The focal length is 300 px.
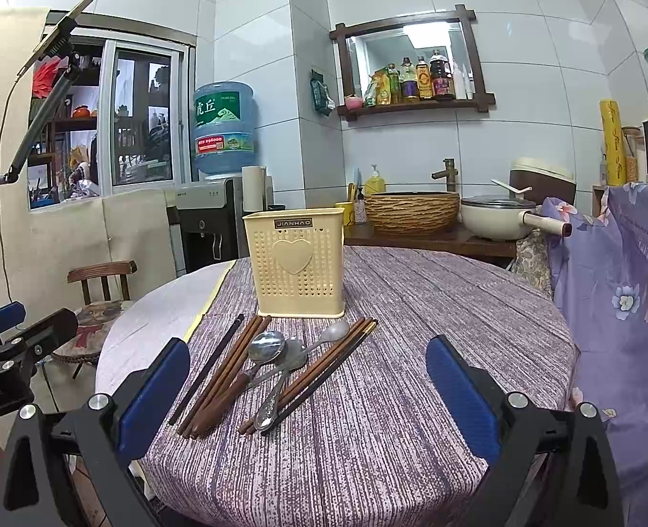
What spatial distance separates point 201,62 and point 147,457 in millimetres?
1588

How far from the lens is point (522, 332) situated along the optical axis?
1.068 feet

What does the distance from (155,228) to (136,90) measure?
0.647 meters

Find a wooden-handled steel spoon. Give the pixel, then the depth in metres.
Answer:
[267, 346], 0.324 metres

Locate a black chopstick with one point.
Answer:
(208,367)

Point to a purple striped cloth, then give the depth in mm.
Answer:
(401,376), 282 mm

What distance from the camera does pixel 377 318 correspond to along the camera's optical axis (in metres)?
0.417

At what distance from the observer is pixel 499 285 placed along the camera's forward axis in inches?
19.34

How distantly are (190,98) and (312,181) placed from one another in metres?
0.727

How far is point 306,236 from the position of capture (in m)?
0.400

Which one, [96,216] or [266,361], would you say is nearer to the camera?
[266,361]

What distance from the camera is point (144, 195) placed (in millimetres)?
1011

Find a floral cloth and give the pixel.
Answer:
(631, 309)

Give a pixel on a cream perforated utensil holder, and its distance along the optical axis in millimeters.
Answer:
(296, 264), 413 millimeters

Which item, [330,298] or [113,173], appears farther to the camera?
[113,173]

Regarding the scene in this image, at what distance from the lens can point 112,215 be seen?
2.924ft

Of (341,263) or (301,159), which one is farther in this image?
(301,159)

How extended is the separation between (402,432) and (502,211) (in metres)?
0.798

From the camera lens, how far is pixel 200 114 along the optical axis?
3.248 ft

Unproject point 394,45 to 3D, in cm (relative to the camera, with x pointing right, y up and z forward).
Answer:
(37.4, 108.2, 115.0)

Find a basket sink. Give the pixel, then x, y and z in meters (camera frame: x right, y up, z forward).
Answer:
[410, 211], at (0.295, 0.173, 0.955)

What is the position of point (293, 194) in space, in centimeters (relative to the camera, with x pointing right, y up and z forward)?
(-12.4, 28.2, 118.6)

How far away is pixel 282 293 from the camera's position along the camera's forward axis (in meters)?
0.433
